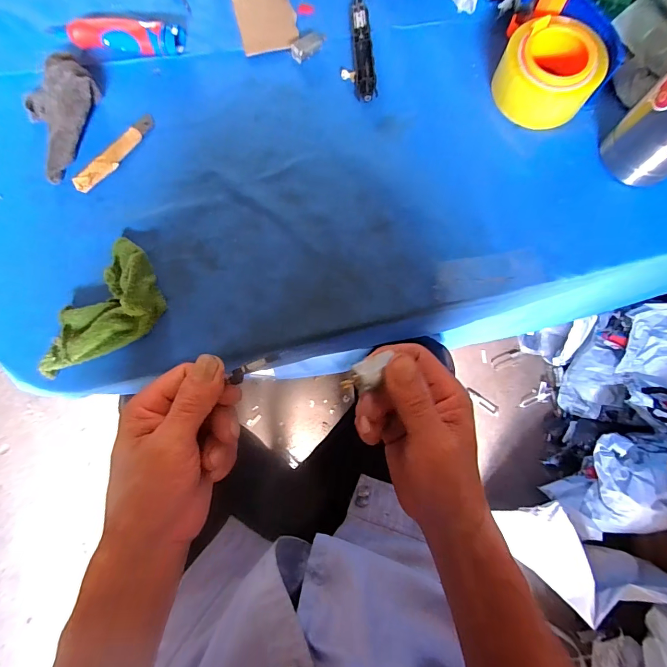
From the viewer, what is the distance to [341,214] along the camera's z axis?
400 millimetres

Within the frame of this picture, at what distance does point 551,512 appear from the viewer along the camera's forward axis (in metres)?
0.79

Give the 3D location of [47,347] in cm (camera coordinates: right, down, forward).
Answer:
(-27.4, 1.3, 36.3)

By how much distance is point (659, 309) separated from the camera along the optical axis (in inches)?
31.82

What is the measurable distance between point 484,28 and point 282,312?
426 millimetres

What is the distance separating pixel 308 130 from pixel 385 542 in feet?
1.51

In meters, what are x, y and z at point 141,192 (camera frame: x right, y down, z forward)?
(-0.206, -0.152, 0.409)

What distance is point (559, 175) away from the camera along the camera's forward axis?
0.41 meters

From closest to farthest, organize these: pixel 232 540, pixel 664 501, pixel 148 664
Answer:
pixel 148 664 → pixel 232 540 → pixel 664 501

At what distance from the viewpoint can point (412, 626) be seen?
0.34 meters

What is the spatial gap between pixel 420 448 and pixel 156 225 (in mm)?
346

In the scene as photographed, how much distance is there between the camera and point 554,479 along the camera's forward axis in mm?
905

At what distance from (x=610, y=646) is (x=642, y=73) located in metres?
1.06

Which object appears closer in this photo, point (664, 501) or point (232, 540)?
point (232, 540)

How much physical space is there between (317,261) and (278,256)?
41 mm

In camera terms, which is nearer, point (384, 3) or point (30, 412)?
point (384, 3)

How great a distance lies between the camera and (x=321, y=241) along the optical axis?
0.39 metres

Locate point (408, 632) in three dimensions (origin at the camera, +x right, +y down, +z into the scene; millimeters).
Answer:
(66, 265, 336)

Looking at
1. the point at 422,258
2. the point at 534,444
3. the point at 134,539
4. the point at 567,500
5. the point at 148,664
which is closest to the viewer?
the point at 134,539

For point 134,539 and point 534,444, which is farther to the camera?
point 534,444

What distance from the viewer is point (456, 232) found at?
39.8cm

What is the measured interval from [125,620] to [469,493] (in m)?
0.23

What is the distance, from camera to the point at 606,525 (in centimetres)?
77.7
